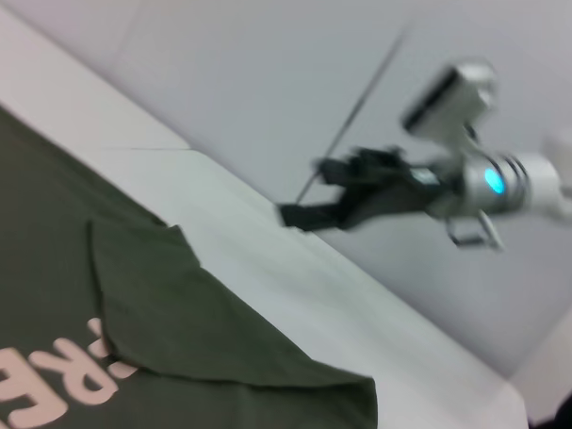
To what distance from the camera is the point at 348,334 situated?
0.608m

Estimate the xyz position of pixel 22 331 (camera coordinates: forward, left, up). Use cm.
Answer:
(33.6, 15.4, -6.9)

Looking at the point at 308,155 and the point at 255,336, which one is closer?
the point at 255,336

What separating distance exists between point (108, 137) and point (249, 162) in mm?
233

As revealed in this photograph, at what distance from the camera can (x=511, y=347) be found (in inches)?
31.02

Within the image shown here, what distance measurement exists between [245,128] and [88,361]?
569 mm

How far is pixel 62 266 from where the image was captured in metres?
0.413

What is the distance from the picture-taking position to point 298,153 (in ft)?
2.773

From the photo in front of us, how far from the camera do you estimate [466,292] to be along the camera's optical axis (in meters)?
0.795

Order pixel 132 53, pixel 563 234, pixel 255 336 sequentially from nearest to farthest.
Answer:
pixel 255 336 < pixel 563 234 < pixel 132 53

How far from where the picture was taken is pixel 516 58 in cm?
73.3

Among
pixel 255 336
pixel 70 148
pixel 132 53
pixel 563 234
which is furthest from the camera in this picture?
pixel 132 53

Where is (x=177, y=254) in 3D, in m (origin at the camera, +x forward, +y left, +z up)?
(0.510, 0.097, -0.035)

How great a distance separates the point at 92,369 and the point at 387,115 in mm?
567

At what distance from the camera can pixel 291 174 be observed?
85.3 centimetres

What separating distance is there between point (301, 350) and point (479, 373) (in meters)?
0.350

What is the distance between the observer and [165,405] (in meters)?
0.351

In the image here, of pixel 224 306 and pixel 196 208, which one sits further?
pixel 196 208

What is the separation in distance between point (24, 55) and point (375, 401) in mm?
660

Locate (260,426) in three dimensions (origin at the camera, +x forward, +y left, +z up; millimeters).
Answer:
(384, 17, -142)

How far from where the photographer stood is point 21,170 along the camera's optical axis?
49.8 cm

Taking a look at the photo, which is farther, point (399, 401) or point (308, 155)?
point (308, 155)

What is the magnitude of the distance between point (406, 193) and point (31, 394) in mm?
335
